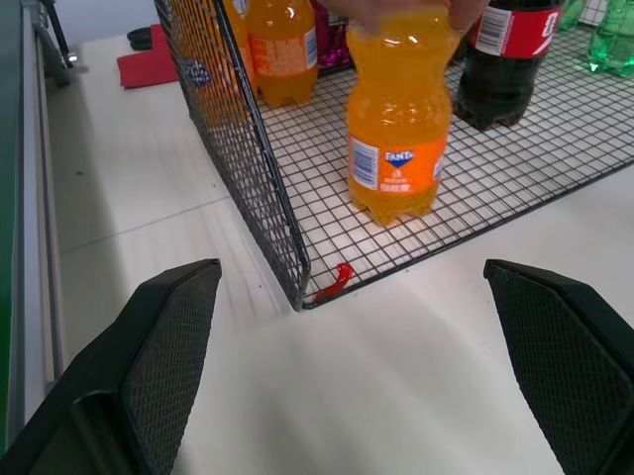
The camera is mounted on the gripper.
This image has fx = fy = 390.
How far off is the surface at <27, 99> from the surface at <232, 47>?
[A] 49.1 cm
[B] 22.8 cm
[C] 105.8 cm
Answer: [B] 22.8 cm
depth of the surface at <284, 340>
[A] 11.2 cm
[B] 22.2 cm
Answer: [B] 22.2 cm
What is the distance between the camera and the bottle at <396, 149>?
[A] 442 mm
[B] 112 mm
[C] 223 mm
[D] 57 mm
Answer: [C] 223 mm
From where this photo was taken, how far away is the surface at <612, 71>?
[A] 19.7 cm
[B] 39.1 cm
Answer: [B] 39.1 cm
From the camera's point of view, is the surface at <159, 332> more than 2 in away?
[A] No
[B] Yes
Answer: [B] Yes
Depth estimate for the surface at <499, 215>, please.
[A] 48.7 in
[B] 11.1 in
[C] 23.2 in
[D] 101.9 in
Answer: [B] 11.1 in
